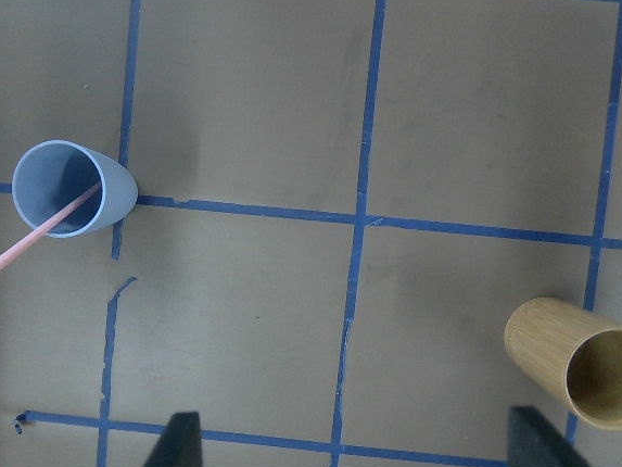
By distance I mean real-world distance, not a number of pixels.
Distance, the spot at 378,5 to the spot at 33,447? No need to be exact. Roughly 58 centimeters.
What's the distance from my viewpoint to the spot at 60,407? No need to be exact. Somewhere near 53 centimeters.
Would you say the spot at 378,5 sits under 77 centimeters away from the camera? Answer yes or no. yes
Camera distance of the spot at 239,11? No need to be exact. The camera is 50 centimeters from the spot at 239,11.
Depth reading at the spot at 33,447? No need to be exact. Estimated at 54 centimeters.
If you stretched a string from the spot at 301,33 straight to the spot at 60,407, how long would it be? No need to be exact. Estimated: 46 centimeters.
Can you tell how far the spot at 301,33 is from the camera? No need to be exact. Approximately 50 centimeters.
